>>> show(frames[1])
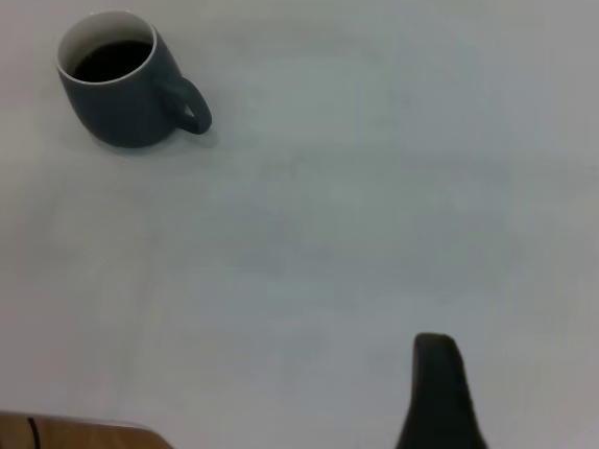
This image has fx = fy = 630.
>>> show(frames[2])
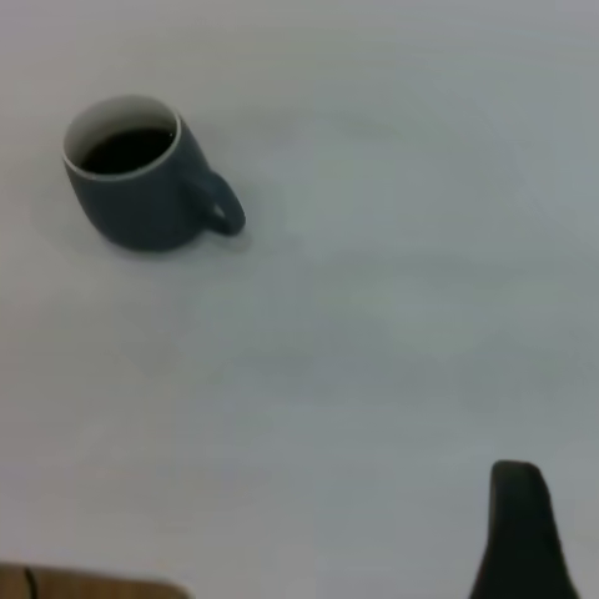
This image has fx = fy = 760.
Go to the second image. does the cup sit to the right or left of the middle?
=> left
